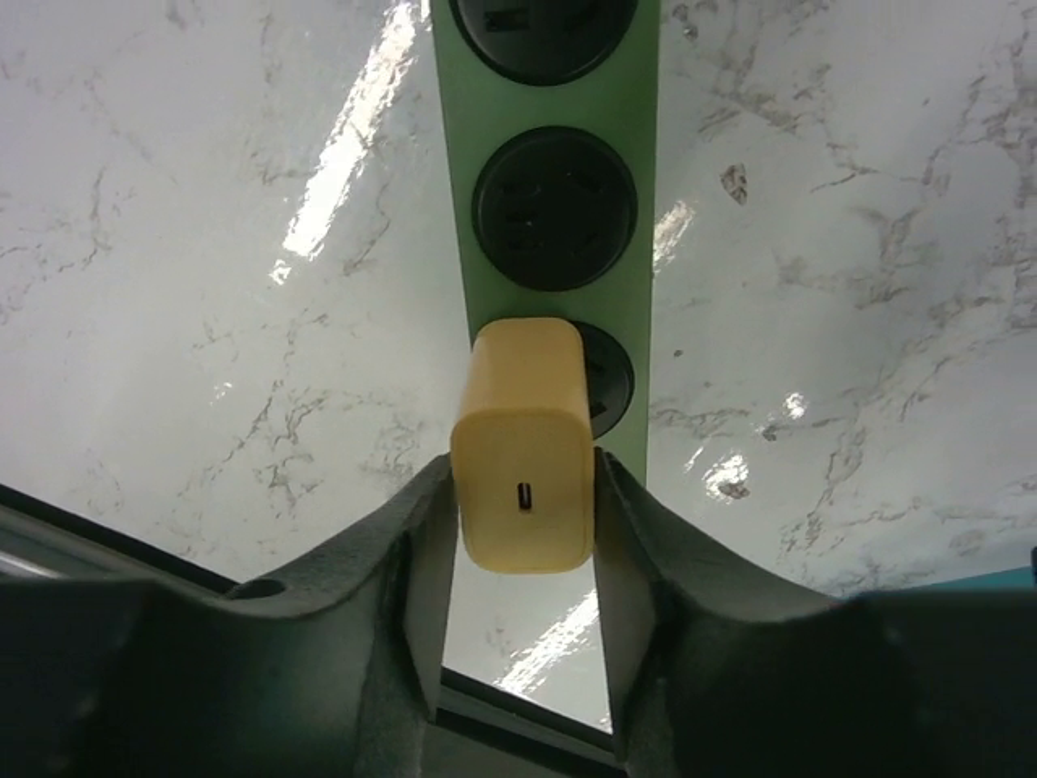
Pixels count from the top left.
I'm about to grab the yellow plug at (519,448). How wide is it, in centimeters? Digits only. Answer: 2.8
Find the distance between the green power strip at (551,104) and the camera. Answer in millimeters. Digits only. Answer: 130
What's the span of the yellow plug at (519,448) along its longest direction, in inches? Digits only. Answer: 2.3
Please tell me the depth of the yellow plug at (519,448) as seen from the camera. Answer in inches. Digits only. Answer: 4.9
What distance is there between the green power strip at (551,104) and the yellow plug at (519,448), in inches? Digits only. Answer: 2.8
